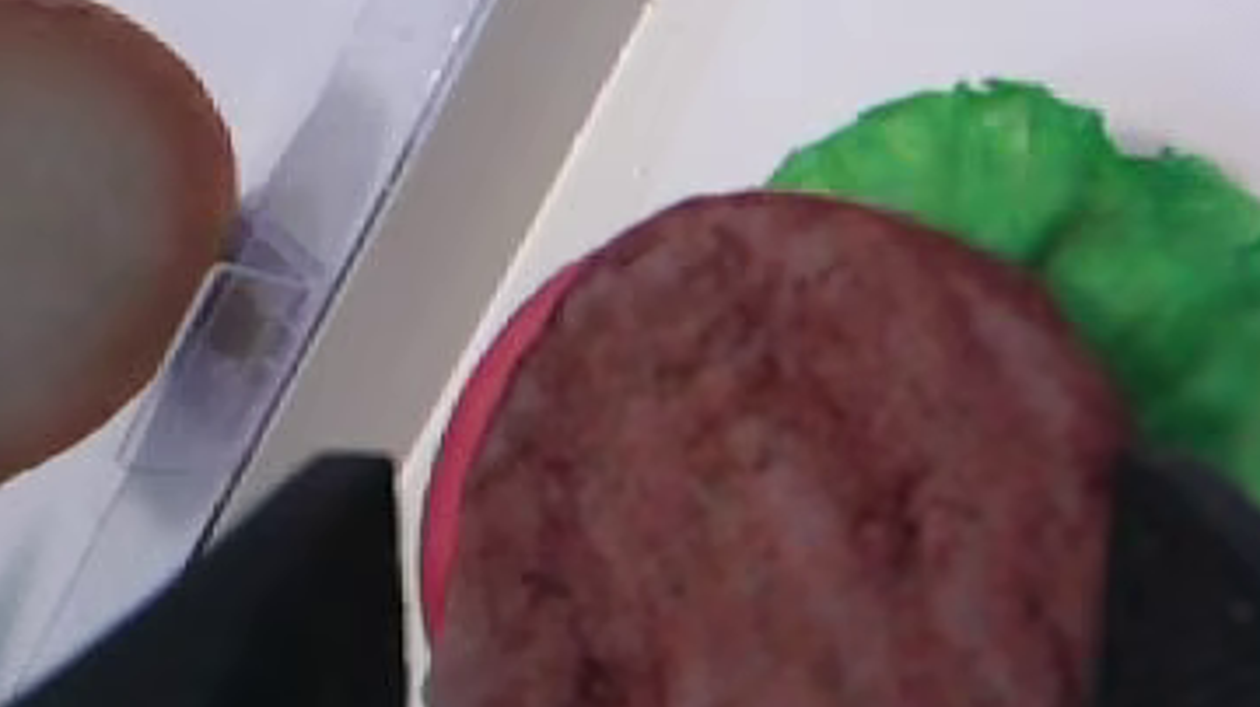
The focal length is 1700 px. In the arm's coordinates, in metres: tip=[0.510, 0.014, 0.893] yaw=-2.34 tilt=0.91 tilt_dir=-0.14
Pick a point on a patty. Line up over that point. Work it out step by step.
Patty: at (764, 677)
Spot straight below the gripper: (966, 597)
Error right in the image ≈ -0.019 m
Error up in the image ≈ -0.006 m
Image right, in the arm's axes = (cos(yaw), sin(yaw)) = (cos(-2.34), sin(-2.34)) = (-0.696, -0.718)
Image up, in the arm's axes = (-sin(yaw), cos(yaw)) = (0.718, -0.696)
Move = error right × image right + error up × image up = -0.019 × (-0.696, -0.718) + (-0.006) × (0.718, -0.696) = (0.009, 0.018) m
Goal = tip + move = (0.510, 0.014) + (0.009, 0.018) = (0.519, 0.032) m
Length of the move = √(0.009² + 0.018²) = 0.02012 m
Lined up already (within 0.02 m)? 0.02012 ≥ 0.02, so no
